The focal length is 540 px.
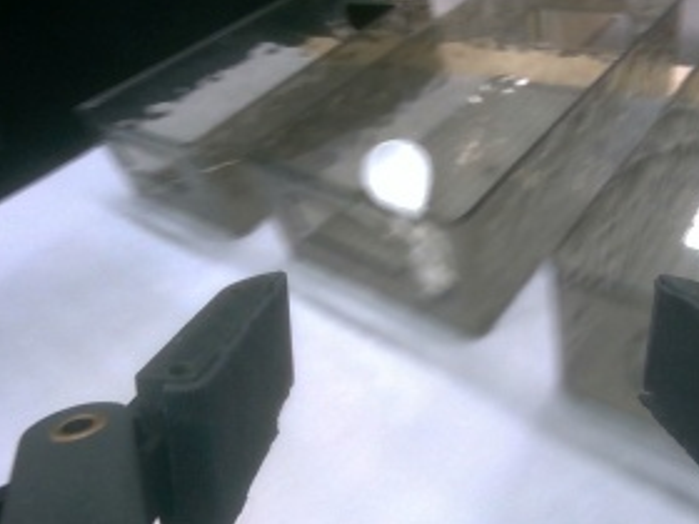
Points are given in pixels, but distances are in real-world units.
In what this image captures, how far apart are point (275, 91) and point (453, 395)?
235mm

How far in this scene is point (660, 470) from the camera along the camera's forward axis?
0.196 m

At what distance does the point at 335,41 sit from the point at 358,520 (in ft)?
1.618

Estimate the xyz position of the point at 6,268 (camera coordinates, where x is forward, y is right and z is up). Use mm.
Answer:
(442, -256, -5)

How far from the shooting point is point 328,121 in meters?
0.349

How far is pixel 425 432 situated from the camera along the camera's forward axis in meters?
0.239

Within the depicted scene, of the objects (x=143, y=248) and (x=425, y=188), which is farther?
(x=143, y=248)

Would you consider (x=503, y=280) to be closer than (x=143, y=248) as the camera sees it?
Yes

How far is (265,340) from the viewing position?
0.277ft

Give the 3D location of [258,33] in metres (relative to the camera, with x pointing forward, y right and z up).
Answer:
(0.520, -0.082, 0.212)

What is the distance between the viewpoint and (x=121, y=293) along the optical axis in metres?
0.379

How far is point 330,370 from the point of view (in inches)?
11.03

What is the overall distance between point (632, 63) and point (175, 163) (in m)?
0.288

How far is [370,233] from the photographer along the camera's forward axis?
0.904 feet

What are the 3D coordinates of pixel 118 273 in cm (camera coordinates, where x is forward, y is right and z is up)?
(39.8, -15.8, -0.8)

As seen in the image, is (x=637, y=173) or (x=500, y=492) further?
(x=637, y=173)

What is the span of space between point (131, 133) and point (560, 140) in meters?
0.283

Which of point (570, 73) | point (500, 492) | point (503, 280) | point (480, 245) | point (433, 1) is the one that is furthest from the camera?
point (433, 1)

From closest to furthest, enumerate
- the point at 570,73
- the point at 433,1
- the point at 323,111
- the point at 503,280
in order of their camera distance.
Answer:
the point at 503,280 < the point at 323,111 < the point at 570,73 < the point at 433,1

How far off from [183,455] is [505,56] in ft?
1.478

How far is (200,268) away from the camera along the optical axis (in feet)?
1.228

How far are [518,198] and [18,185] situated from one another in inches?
21.13

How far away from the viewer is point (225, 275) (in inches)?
14.21
